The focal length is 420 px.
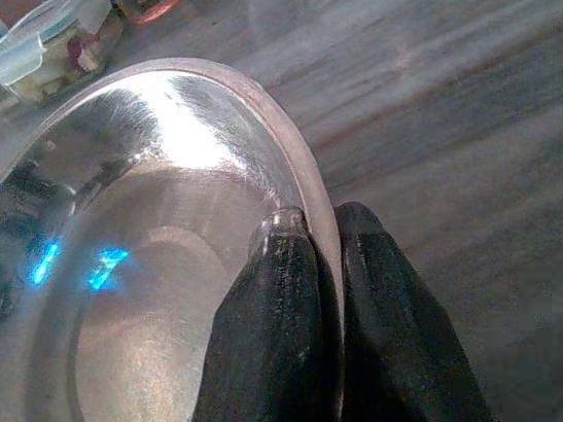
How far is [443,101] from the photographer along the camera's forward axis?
0.15 meters

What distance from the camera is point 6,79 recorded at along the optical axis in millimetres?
368

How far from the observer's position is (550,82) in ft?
0.44

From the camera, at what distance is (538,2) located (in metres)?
0.16

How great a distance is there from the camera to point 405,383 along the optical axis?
0.06 m

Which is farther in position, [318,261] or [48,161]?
[48,161]

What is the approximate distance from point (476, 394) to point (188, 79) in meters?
0.11

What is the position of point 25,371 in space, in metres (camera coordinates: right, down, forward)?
(-0.094, 0.059, 0.156)

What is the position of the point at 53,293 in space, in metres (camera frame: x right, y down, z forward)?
(-0.090, 0.033, 0.166)

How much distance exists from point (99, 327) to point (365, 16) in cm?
19.4

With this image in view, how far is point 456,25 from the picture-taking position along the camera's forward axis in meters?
0.18

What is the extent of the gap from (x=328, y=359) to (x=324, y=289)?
12 mm

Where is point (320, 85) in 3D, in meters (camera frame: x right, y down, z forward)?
(0.018, -0.058, 0.192)

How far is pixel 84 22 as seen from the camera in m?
0.37

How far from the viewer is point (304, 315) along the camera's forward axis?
64mm

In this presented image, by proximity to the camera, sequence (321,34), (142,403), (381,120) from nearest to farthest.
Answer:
(142,403) < (381,120) < (321,34)

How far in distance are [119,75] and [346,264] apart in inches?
4.12

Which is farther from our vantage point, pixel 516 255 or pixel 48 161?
pixel 48 161

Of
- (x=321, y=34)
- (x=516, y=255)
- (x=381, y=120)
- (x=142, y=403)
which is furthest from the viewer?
(x=321, y=34)

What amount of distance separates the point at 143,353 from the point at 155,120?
0.261 ft

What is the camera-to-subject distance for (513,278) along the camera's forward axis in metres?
0.11

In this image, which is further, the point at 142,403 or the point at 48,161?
the point at 48,161

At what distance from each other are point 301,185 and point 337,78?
119 millimetres
